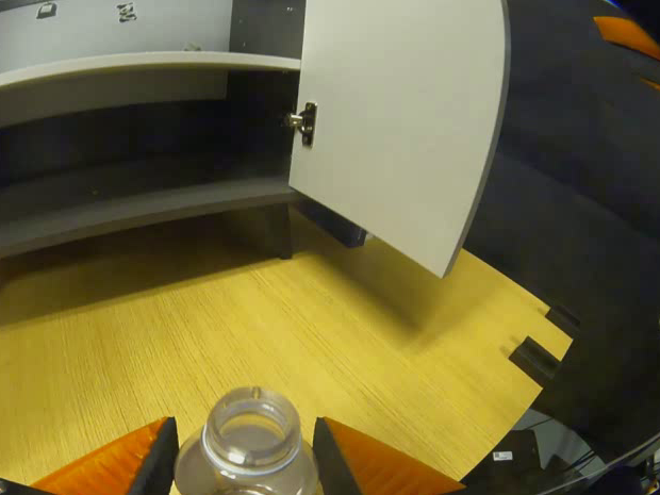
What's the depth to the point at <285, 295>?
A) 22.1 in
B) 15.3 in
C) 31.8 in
B
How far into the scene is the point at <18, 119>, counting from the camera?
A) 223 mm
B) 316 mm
B
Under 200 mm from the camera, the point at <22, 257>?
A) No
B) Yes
A
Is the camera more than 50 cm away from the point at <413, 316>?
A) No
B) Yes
A
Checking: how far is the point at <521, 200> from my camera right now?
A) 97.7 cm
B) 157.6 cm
A
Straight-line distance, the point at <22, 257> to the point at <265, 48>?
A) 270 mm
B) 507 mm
B
